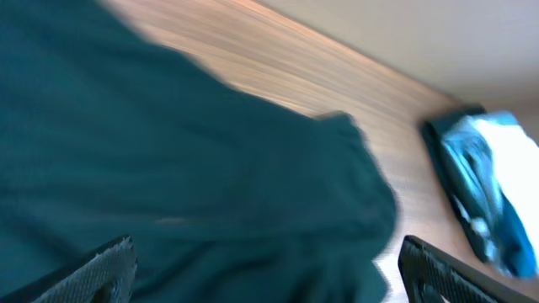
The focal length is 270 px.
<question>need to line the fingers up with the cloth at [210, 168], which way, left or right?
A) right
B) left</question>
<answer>B</answer>
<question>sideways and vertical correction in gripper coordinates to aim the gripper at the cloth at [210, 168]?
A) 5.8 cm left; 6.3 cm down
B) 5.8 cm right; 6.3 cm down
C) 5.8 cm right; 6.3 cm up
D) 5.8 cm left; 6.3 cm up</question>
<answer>A</answer>
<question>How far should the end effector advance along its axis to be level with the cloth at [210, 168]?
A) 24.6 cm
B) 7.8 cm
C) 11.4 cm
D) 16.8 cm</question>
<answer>D</answer>
